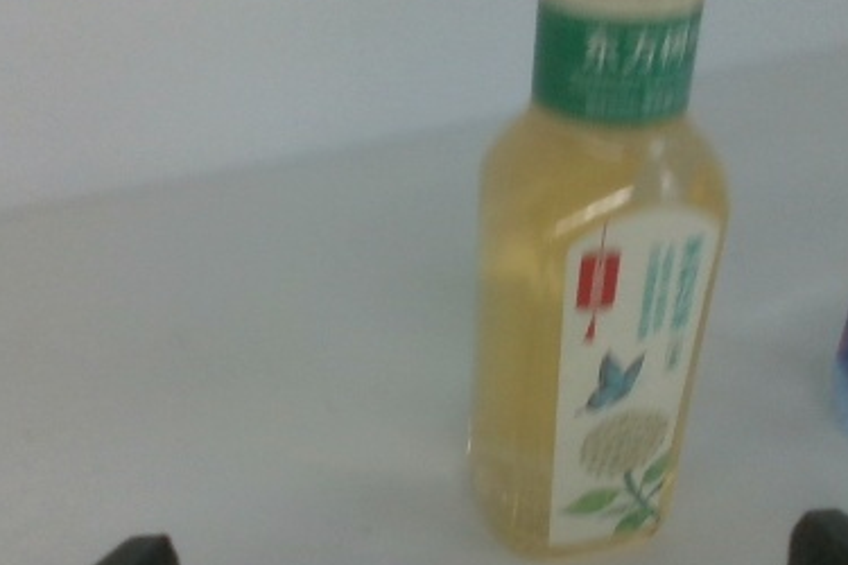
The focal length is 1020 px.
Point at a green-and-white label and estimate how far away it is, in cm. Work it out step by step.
Position in the image: (613, 62)
Endpoints: (534, 60), (692, 67)
Apparent size = √((692 - 534)² + (67 - 60)²) = 158 px
True size ≈ 3.8 cm
Distance from the camera = focal length × true size / apparent size = 1020 × 3.8 / 158 = 24.5 cm
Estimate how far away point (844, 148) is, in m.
0.636
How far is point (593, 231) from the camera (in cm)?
25.2
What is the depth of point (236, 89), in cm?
54.5
